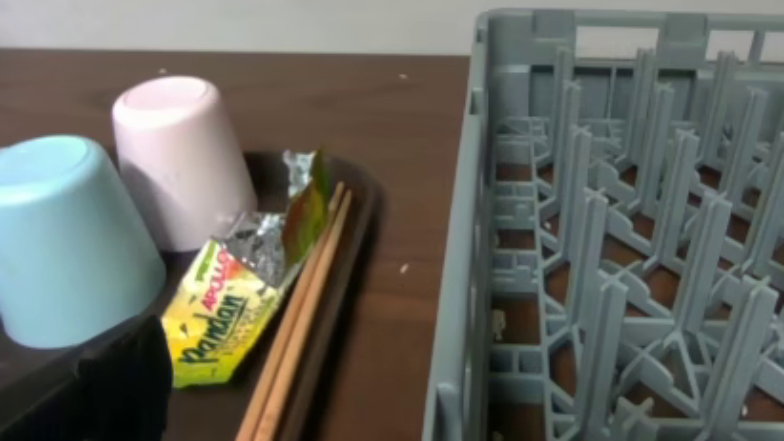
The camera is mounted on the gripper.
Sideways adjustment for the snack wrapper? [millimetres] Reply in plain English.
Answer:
Something like 123 millimeters left.
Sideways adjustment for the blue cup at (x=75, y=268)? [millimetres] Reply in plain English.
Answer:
Something like 191 millimeters left.
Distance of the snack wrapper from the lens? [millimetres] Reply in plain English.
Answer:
The camera is 317 millimeters from the snack wrapper.
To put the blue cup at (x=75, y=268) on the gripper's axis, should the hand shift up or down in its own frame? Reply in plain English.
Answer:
Move down.
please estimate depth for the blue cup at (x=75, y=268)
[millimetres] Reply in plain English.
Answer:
Maybe 286 millimeters.
